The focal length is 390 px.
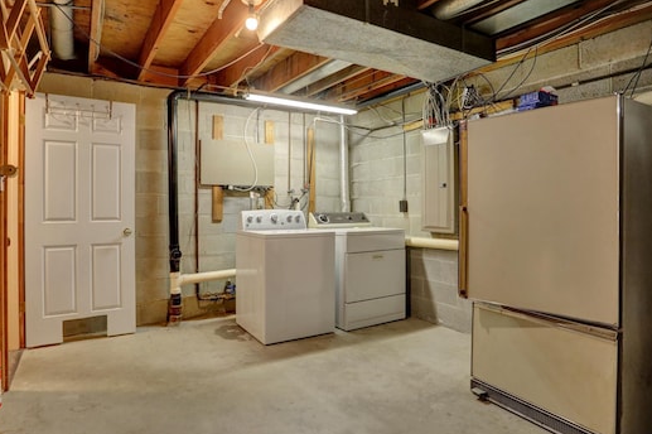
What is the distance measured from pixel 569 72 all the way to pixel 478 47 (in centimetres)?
70

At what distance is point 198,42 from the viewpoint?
334 centimetres

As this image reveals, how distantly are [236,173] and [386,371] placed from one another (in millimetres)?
2500

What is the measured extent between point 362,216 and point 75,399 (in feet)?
10.3

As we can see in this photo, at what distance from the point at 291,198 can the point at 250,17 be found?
8.18 ft

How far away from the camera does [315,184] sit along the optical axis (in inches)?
189

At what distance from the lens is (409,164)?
13.7 feet

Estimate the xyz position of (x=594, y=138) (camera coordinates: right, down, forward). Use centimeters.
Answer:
(124, -37, 188)

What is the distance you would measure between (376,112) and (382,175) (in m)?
0.74

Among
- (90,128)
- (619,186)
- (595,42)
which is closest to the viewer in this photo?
(619,186)

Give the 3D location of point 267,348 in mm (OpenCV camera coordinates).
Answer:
(-478, 1070, 3215)

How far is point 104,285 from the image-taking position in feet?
11.3

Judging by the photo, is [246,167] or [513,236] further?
[246,167]

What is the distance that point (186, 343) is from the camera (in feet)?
10.8

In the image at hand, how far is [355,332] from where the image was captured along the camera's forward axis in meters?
3.66

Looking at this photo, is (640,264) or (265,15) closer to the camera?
(640,264)

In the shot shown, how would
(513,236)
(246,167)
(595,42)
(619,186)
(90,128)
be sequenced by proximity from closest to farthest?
(619,186) < (513,236) < (595,42) < (90,128) < (246,167)

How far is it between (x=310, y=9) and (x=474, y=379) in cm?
232

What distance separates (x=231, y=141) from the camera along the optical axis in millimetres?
4174

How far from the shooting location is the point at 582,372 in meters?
1.96

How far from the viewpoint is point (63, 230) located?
3.26 meters

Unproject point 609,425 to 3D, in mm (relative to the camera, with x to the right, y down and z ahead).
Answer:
(1279, 942, 1872)

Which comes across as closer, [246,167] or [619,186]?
[619,186]
